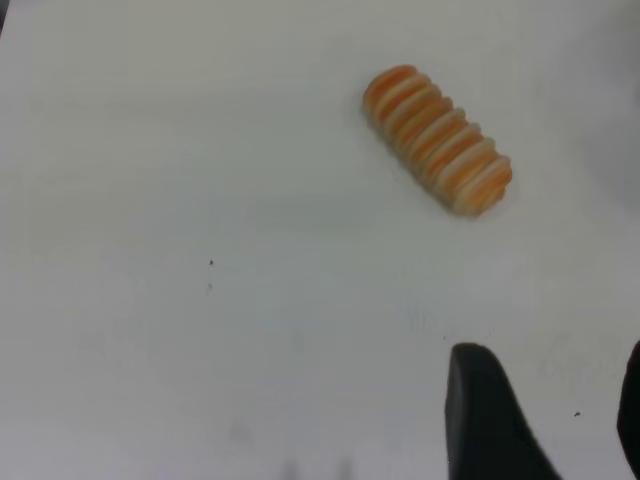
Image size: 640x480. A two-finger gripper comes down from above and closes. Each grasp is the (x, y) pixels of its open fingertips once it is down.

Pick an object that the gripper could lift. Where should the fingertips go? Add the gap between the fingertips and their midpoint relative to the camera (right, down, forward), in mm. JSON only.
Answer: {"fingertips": [[393, 167], [470, 119]], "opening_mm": 82, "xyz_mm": [90, -88, 519]}

